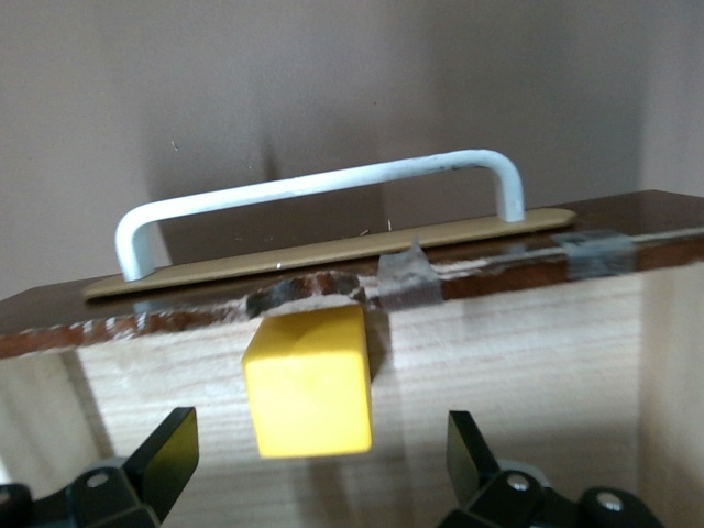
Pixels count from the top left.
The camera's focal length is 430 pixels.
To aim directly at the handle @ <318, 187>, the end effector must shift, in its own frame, up.
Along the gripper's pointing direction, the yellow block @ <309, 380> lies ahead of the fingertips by 1.5 cm.
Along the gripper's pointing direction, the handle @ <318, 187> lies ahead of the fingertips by 0.7 cm.
